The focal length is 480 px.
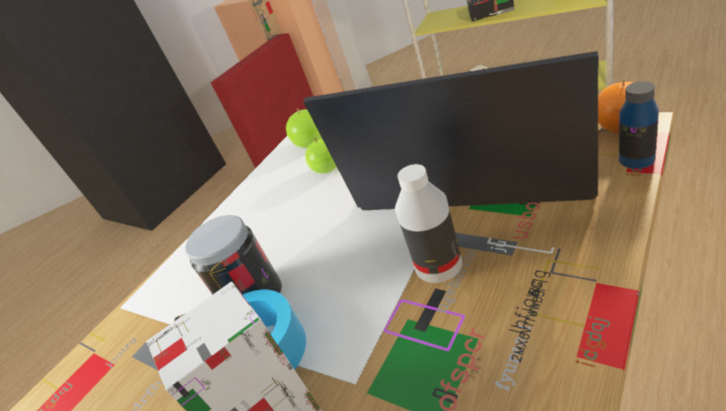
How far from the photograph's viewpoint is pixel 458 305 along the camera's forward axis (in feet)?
1.752

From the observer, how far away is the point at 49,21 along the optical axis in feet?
6.614

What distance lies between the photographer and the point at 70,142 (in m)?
2.279

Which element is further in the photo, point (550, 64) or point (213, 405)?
point (550, 64)

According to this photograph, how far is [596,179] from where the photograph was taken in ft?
1.862

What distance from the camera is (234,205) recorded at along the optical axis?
33.23 inches

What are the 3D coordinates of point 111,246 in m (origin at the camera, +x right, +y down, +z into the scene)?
(-1.330, 0.216, 2.526)

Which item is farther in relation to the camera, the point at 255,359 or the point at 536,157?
the point at 536,157

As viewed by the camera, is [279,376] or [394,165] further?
[394,165]

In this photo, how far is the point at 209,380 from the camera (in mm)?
382

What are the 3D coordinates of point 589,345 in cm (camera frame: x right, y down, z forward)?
(21.4, 13.1, 45.4)

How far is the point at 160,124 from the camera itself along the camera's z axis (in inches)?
98.12

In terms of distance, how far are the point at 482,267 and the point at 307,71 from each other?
85.31 inches

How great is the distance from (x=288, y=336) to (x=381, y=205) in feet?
0.831

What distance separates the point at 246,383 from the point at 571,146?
41.9cm

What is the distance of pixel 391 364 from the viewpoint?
19.73 inches

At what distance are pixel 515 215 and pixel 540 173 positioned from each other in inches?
2.58
